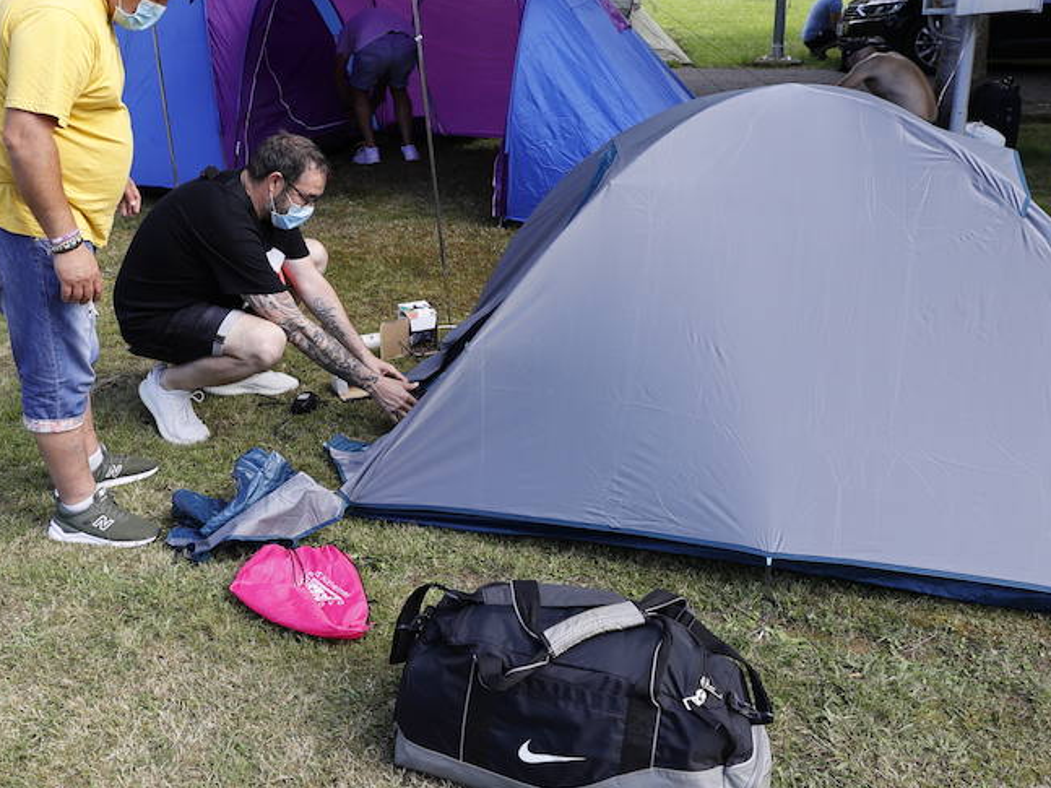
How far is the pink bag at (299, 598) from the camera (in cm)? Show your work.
Endpoints: (230, 591), (364, 591)
Physical span ≈ 37.3 cm
Apparent span = 364 - 230 = 134 px
Focal length ≈ 1150 px
Depth = focal length * physical span / apparent span = 1150 * 37.3 / 134 = 320.1 cm
